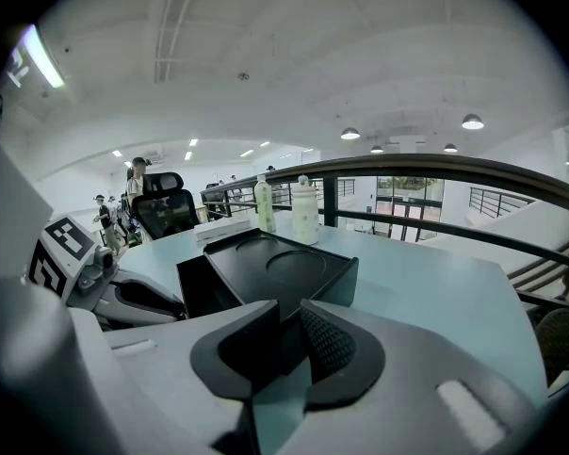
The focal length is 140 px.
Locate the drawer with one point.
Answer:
[203, 286]

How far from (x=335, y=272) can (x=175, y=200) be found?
121.6 cm

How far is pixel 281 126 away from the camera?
138.02 inches

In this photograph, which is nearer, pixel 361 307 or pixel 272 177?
pixel 361 307

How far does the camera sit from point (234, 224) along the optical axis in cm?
62.4

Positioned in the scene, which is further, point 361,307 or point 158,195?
point 158,195

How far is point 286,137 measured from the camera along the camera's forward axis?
3.77m

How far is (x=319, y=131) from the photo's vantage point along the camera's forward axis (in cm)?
437.1

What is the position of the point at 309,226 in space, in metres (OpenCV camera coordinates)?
(0.070, -0.003, 0.395)

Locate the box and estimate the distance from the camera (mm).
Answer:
[287, 277], 180 mm

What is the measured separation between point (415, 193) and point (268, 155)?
7.17 metres

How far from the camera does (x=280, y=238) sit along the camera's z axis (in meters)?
0.29

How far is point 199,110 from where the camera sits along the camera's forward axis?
2214mm

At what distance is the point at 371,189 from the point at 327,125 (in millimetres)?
4009

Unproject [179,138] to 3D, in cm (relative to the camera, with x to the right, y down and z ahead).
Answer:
(-212.5, -180.0, 224.4)

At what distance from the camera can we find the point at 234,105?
2.56 m

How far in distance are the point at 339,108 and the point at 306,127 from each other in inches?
49.52

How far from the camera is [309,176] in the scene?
2.287ft

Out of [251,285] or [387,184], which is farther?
[387,184]
